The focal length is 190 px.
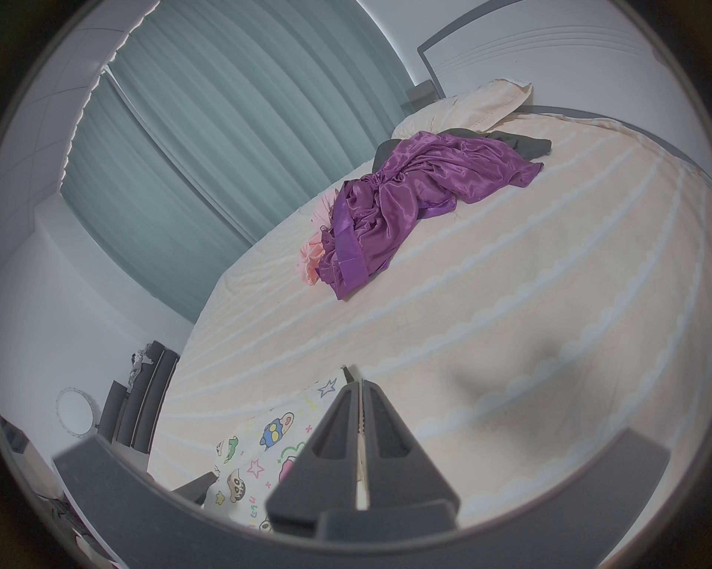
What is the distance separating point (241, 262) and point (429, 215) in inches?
45.57

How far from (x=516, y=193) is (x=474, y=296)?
0.710 feet

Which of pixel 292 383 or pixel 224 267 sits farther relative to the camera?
pixel 224 267

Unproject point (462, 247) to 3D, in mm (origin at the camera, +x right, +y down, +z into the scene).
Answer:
(151, -54, 246)

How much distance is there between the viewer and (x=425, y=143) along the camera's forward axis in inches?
11.88

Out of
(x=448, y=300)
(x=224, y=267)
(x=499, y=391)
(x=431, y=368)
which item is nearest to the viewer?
(x=499, y=391)

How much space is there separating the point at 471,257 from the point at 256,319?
0.49 m

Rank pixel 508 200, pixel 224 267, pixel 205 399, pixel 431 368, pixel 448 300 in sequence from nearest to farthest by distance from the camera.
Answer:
pixel 431 368 < pixel 448 300 < pixel 508 200 < pixel 205 399 < pixel 224 267

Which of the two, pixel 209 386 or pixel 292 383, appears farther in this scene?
pixel 209 386

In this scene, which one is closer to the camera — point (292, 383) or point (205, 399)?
point (292, 383)

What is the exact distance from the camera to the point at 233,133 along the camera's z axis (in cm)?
98.4

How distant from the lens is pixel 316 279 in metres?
0.41

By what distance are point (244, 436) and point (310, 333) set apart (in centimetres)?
19.1

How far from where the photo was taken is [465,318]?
187 mm

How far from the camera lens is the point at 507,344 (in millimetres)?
146

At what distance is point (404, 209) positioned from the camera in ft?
1.06

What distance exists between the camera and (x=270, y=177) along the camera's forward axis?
1243 millimetres

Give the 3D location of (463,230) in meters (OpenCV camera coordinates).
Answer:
(0.165, -0.085, 0.264)

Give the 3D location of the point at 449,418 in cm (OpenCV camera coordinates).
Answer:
(8.2, 11.7, 13.8)

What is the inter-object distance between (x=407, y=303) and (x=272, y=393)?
0.829 feet

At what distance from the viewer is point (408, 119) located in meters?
0.80

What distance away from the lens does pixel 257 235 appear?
1.51 meters

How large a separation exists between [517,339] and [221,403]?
52.7 centimetres
